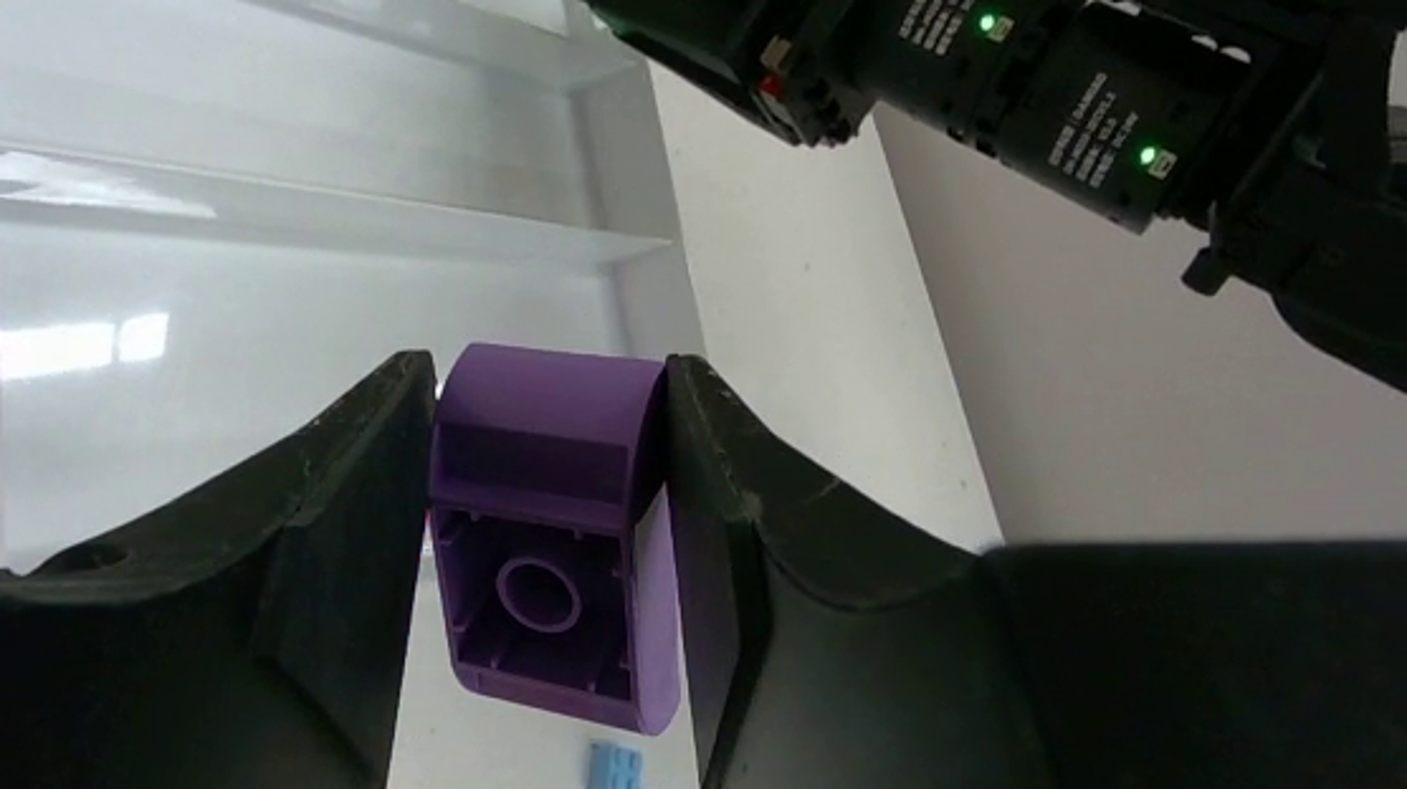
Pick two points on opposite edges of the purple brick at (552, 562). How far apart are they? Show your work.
Physical size ≈ 5.7 cm
Edge pixels: (541, 351), (561, 715)
Size in pixels = √((561 − 541)² + (715 − 351)²) = 365 px
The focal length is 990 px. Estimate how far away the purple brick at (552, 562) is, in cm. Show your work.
Depth = focal length × physical size ÷ size in pixels = 990 × 5.7 ÷ 365 = 15.5 cm
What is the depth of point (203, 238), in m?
0.277
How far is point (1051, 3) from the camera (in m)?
0.288
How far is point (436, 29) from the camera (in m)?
0.359
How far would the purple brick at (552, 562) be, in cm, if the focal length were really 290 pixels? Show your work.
Depth = focal length × physical size ÷ size in pixels = 290 × 5.7 ÷ 365 = 4.5 cm
